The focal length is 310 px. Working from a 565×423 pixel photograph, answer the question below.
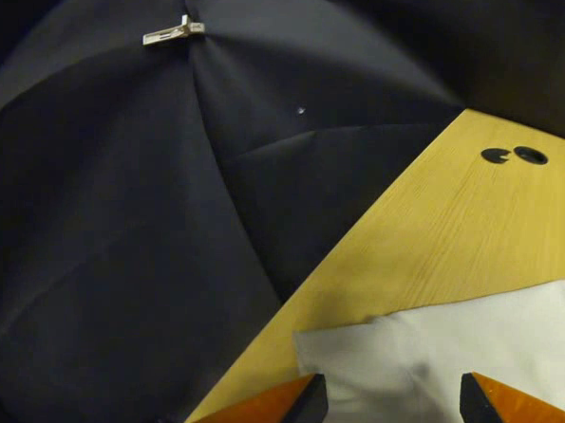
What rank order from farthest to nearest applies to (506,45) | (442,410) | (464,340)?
(506,45) → (464,340) → (442,410)

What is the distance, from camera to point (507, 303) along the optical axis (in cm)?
17.5

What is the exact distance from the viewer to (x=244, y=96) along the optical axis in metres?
0.47

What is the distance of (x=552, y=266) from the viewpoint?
0.623 feet

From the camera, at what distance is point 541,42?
0.836 ft

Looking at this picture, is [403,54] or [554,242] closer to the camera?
[554,242]

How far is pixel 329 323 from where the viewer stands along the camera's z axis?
21.2 centimetres

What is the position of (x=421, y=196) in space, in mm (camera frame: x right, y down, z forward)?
(151, -21, 309)

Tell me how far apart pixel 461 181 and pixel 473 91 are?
26.1cm

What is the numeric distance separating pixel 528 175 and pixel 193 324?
1.975ft

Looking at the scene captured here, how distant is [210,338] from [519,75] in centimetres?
74.9

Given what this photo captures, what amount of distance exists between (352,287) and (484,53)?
17.66 inches

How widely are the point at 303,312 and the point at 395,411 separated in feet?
0.36

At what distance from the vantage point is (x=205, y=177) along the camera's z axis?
19.14 inches

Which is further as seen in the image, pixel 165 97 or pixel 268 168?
pixel 268 168

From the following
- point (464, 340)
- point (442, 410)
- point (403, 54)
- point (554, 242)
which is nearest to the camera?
point (442, 410)

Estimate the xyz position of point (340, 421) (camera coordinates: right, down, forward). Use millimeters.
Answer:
(22, 146, 145)

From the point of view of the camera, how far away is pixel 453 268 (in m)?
0.22

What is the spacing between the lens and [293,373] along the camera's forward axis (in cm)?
18.7

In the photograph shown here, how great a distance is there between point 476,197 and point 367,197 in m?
0.28

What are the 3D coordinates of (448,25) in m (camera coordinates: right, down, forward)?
(0.213, -0.347, 0.343)

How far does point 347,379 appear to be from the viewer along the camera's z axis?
0.541 ft

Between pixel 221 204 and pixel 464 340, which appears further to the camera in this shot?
pixel 221 204
